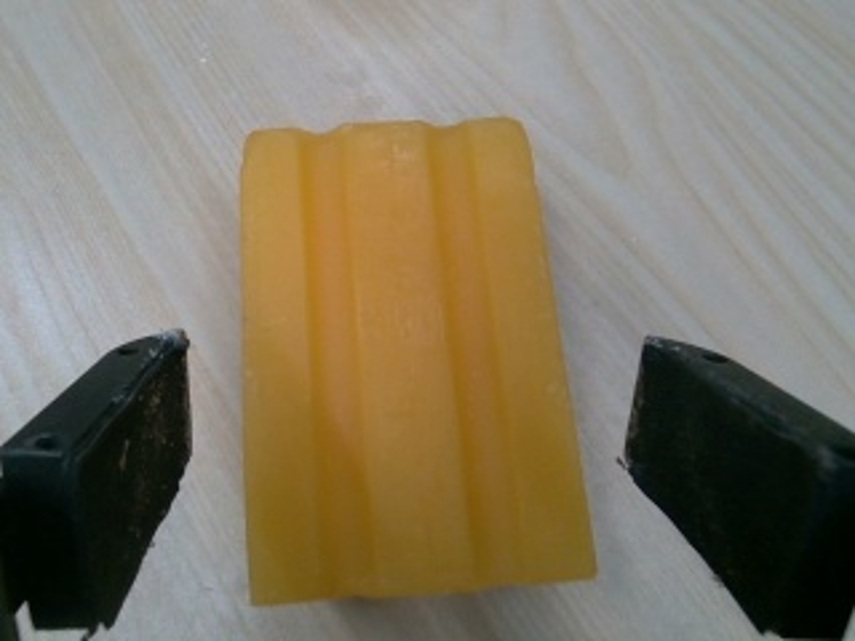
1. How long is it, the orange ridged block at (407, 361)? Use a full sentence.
Taking its longest dimension, the orange ridged block at (407, 361) measures about 105 millimeters.
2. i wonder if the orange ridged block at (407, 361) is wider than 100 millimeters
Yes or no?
no
